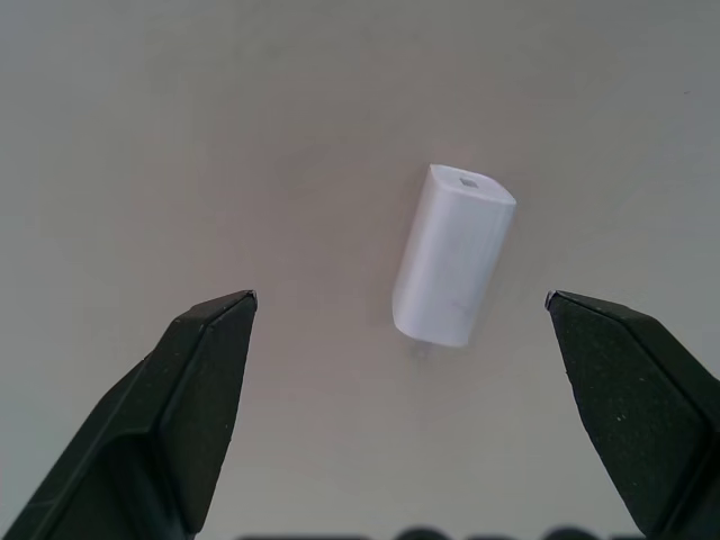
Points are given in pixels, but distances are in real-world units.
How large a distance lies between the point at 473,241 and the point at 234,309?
76 millimetres

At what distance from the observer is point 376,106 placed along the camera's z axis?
14.0 centimetres

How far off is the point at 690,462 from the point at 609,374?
2.0 centimetres

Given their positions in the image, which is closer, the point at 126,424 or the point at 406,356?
the point at 126,424

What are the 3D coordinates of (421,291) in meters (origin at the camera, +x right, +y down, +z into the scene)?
(0.020, 0.007, 0.143)

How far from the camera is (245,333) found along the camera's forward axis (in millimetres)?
96

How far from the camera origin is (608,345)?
80 mm

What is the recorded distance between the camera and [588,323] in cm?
8.7

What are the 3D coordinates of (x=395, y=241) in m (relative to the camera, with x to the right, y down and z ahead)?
(0.013, -0.011, 0.158)

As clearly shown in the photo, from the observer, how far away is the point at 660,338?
0.07 m

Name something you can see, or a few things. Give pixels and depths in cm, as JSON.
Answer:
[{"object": "white charger", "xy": [453, 255], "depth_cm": 13.6}]

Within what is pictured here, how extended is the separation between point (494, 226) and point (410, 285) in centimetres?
3.2

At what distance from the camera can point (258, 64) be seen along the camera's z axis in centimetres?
13.7

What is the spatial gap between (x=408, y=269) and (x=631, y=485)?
0.09 metres

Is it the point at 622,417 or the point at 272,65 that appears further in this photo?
the point at 272,65

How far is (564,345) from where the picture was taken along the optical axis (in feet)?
0.32

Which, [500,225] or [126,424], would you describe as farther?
[500,225]

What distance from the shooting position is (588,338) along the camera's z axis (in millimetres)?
87
